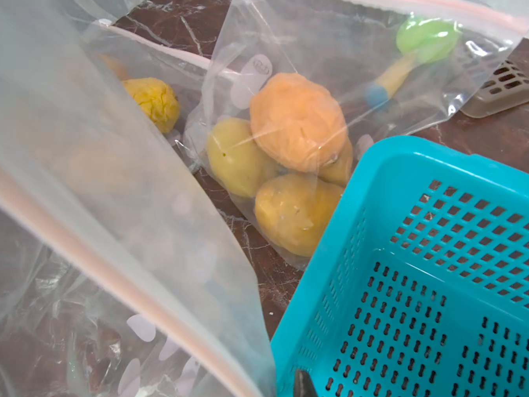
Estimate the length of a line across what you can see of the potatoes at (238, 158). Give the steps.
Physical span ≈ 6.0 cm
Edges: (216, 125), (258, 188)
Span in the image = sqrt((258 - 216)^2 + (188 - 125)^2) = 76 px
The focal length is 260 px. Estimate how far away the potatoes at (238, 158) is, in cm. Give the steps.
Depth = focal length * physical span / span in the image = 260 * 6.0 / 76 = 20.5 cm
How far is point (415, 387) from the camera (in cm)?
22.1
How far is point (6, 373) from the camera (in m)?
0.23
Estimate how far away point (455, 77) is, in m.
0.18
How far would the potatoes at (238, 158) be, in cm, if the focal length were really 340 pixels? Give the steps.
Depth = focal length * physical span / span in the image = 340 * 6.0 / 76 = 26.8 cm
